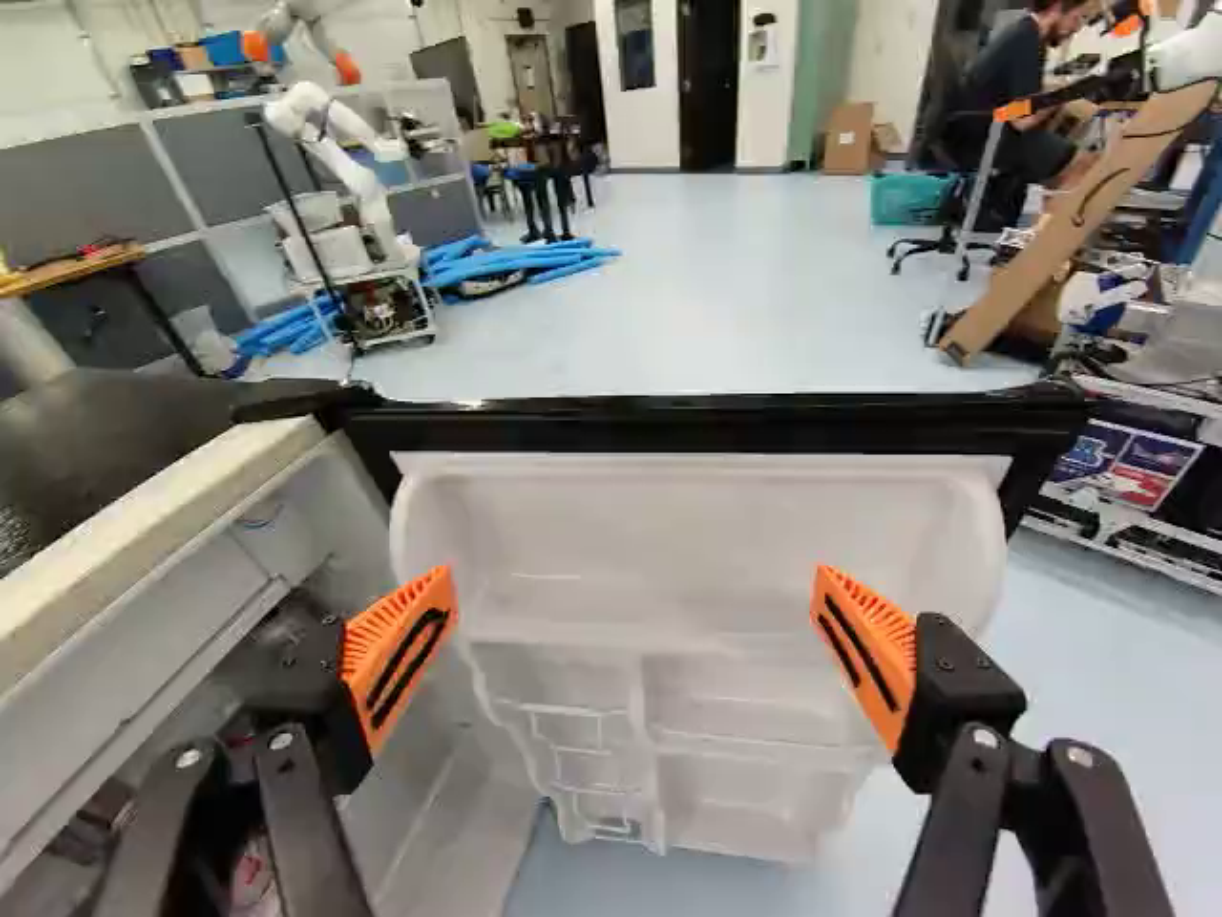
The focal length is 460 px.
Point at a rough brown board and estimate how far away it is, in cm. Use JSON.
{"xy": [982, 316], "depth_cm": 170.7}
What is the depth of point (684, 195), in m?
4.972
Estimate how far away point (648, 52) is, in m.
5.569
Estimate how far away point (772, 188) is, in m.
4.911
